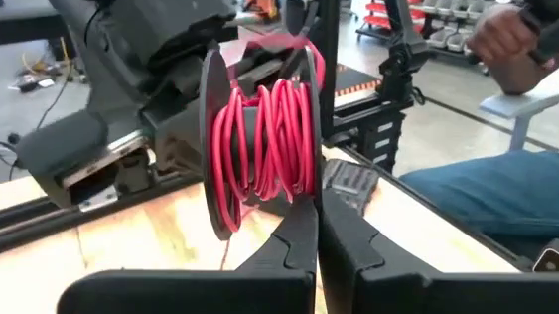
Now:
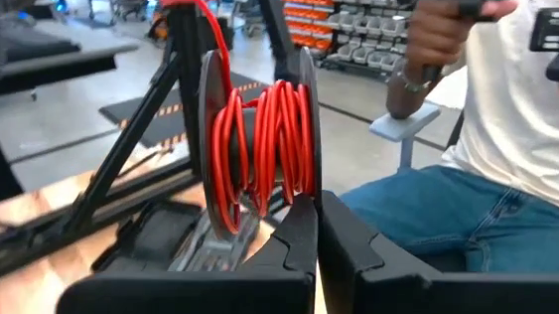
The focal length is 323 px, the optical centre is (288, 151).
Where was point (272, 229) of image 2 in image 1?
[391, 185]
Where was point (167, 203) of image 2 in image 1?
hidden
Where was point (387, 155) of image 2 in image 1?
[483, 148]
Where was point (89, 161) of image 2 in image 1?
hidden
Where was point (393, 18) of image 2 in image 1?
[498, 1]
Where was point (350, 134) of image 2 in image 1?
[439, 124]
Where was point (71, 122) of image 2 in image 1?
hidden
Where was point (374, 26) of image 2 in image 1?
[476, 10]
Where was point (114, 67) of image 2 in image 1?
[237, 37]
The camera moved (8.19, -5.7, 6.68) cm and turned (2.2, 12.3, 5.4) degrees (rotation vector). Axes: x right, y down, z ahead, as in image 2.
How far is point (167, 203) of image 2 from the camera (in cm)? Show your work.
Match in image 1: hidden, so can't triangulate
Depth by eye ≈ 54.1 cm
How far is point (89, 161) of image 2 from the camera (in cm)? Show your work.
Match in image 1: hidden, so can't triangulate
Depth by eye ≈ 209.9 cm
